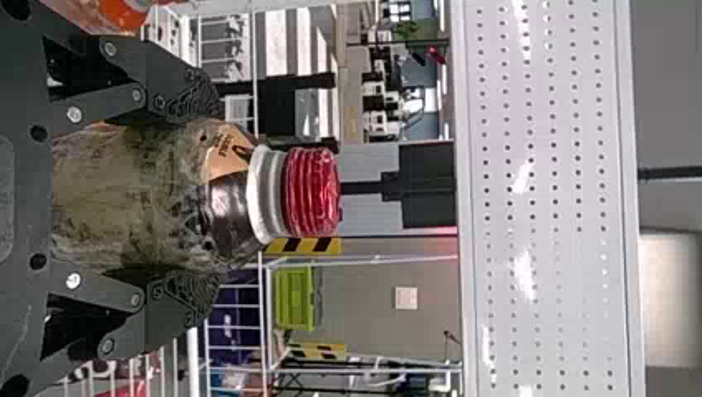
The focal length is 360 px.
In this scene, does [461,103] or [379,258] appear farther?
[379,258]

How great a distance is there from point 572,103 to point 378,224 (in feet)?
5.51

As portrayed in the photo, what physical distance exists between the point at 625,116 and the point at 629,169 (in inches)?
2.33

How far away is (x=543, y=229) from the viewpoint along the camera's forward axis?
404 millimetres

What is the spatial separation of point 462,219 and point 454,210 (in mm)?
996

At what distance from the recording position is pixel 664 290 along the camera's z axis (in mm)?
1844

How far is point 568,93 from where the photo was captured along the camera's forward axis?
0.40 m

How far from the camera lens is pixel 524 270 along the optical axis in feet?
1.33

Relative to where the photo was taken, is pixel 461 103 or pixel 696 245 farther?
pixel 696 245

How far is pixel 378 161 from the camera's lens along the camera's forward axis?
2.04m

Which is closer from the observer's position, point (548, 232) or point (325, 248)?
point (548, 232)

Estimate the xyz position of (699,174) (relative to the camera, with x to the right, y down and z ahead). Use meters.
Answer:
(1.129, -0.073, 1.152)

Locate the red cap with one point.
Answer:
(310, 192)

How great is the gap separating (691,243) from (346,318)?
185.6cm

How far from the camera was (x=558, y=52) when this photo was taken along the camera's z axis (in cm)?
39.9

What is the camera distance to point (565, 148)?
0.40m

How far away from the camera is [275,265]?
71.24 inches

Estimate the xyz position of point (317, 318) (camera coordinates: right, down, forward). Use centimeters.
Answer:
(-17.7, 63.1, 186.1)
